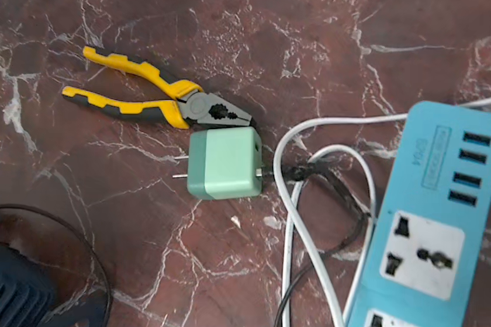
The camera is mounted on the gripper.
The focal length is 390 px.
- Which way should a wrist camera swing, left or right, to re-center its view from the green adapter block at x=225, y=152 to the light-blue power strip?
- Right
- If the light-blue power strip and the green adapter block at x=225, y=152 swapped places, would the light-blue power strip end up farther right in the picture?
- No
